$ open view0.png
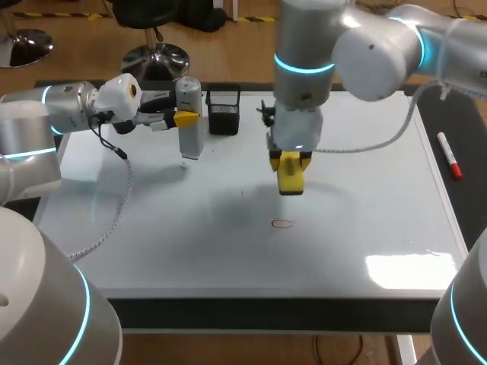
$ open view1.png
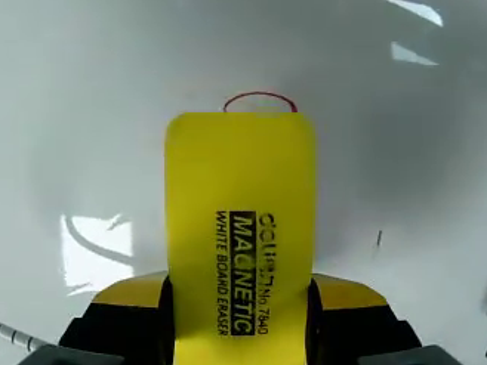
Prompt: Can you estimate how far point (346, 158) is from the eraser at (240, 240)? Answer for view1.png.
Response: Best guess: 12.7 cm.

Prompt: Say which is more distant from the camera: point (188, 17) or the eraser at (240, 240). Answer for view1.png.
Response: Farther: point (188, 17)

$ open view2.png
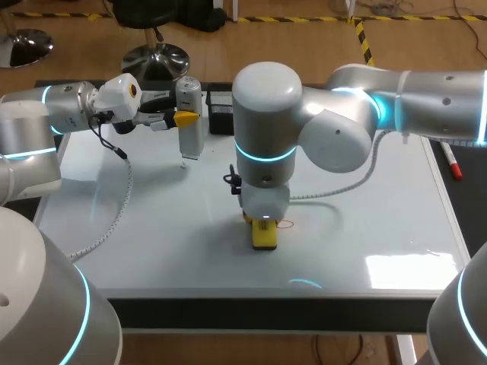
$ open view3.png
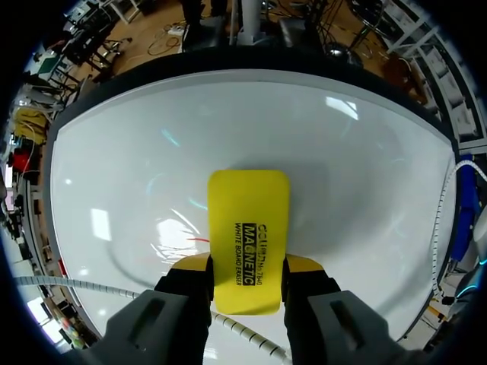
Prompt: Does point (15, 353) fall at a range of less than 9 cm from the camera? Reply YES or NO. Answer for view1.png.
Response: NO

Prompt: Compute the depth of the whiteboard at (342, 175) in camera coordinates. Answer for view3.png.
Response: I'd say 11.7 cm.

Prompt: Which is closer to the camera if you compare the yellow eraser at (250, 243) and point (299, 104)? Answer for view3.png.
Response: The yellow eraser at (250, 243) is closer.

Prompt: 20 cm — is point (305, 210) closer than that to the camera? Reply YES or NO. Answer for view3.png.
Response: YES

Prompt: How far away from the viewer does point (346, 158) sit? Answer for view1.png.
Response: 19.7 cm or so.

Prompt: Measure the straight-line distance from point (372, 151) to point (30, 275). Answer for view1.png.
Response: Around 26.9 cm, point to point.

